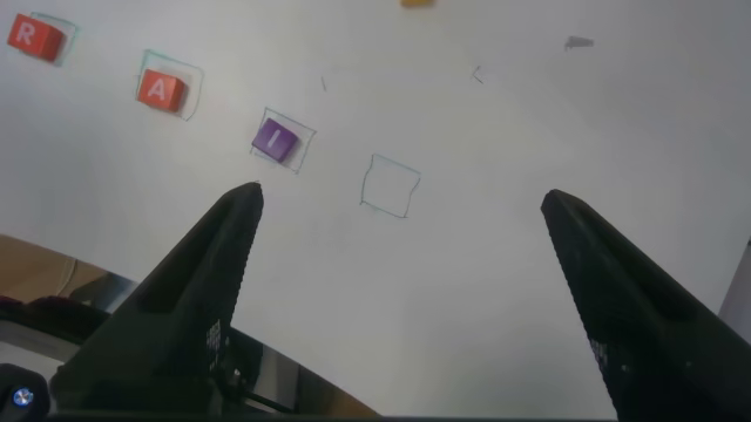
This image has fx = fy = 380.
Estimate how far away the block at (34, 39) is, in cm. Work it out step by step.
Real size ≈ 2.9 cm
Edges: (29, 53), (41, 22)
Apparent size = √((41 - 29)² + (53 - 22)²) = 33 px
Depth = focal length · real size / apparent size = 380 · 2.9 / 33 = 33.4 cm
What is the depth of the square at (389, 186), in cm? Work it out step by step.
Real size ≈ 4.9 cm
Edges: (380, 210), (398, 163)
Apparent size = √((398 - 380)² + (210 - 163)²) = 50 px
Depth = focal length · real size / apparent size = 380 · 4.9 / 50 = 37.2 cm
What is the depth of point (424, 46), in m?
0.365
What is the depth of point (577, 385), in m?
0.381
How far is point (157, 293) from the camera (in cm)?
8.0
